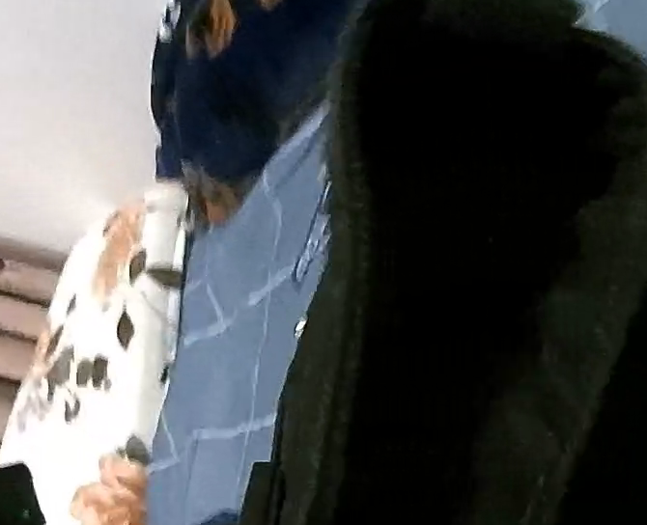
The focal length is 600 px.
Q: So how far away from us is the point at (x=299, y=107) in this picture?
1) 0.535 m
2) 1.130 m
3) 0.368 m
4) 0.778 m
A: 1
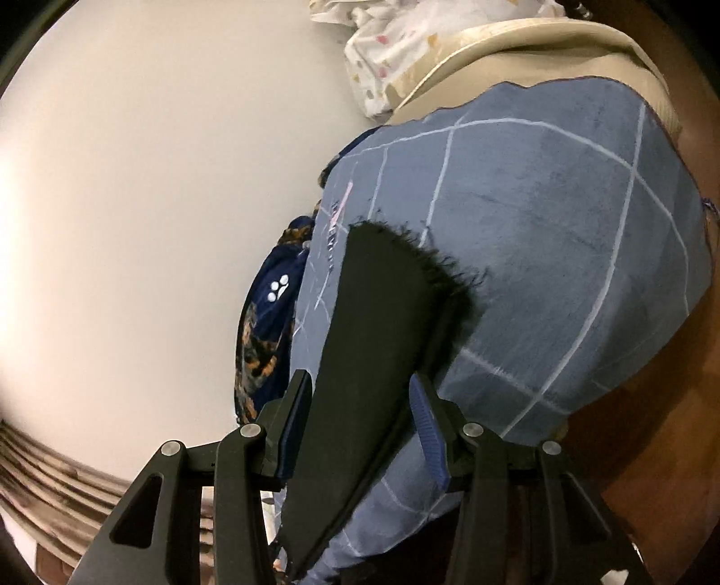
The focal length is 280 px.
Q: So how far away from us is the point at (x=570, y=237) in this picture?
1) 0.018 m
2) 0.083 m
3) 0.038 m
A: 2
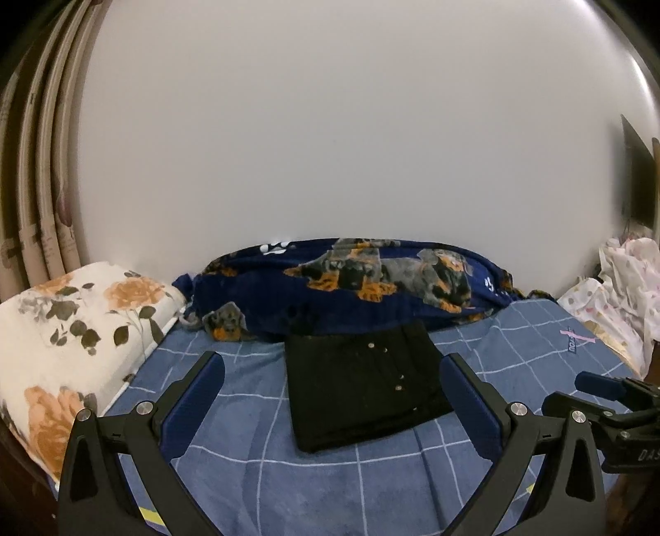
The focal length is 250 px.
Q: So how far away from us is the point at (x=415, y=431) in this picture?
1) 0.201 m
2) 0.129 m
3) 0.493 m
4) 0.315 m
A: 4
